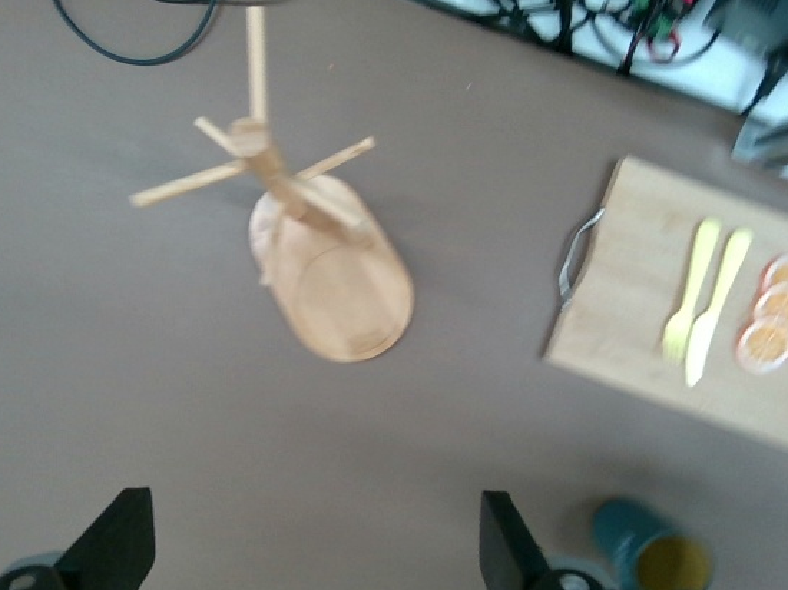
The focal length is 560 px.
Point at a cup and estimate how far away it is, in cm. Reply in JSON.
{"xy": [659, 560], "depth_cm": 57.3}
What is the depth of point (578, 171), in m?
0.619
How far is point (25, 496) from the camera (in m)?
0.627
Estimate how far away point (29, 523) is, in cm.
62.8
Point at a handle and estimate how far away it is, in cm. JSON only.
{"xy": [708, 234], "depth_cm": 59.9}
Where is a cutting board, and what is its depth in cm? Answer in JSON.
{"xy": [606, 338], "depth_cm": 61.1}
